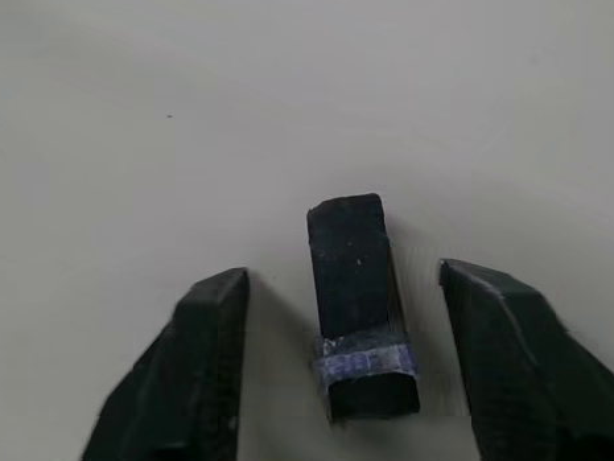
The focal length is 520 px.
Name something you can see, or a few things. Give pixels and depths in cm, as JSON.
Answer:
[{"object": "small dark block", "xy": [358, 305], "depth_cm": 9.2}]

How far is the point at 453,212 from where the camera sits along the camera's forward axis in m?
0.110

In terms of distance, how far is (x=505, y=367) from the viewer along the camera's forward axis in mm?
73

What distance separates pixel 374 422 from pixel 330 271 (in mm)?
29

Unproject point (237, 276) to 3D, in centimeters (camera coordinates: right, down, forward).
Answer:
(-1.3, 0.9, 10.0)

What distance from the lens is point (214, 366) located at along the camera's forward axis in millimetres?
75

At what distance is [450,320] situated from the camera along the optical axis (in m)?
0.100

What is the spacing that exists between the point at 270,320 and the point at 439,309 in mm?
34

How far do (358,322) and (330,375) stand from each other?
0.034ft

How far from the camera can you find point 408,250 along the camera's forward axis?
10.9cm

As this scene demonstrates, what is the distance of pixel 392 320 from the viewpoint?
0.297 feet

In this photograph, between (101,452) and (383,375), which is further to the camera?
(383,375)

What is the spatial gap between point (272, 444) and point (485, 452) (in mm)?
37

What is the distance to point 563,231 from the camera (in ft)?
0.349

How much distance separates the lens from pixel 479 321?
85 millimetres

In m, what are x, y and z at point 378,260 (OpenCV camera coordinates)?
(0.013, 0.006, 0.094)

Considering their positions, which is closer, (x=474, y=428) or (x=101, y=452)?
(x=101, y=452)
